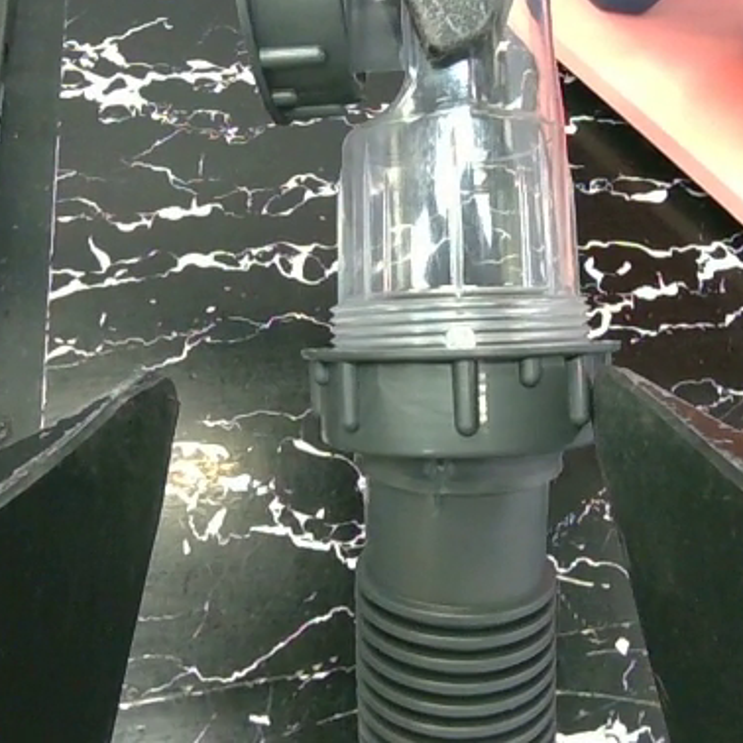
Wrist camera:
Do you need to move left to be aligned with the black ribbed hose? No
